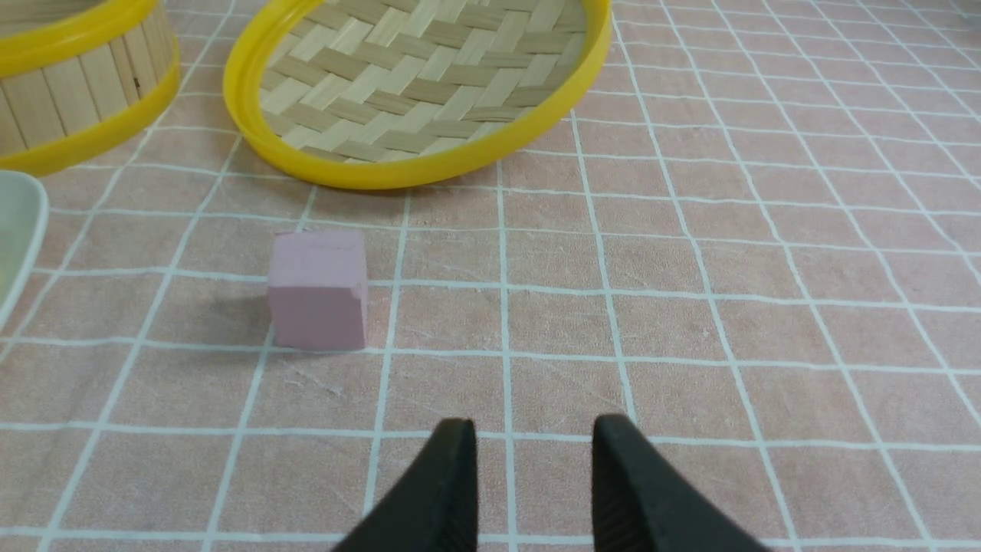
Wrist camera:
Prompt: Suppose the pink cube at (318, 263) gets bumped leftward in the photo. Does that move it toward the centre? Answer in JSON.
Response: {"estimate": "no"}

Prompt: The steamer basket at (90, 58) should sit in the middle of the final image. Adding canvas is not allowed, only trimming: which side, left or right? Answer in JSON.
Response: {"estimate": "right"}

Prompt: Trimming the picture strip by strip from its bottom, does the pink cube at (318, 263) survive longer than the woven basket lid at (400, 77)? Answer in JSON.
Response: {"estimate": "no"}

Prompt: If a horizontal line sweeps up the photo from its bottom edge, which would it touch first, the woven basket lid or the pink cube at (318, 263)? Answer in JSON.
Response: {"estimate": "the pink cube"}

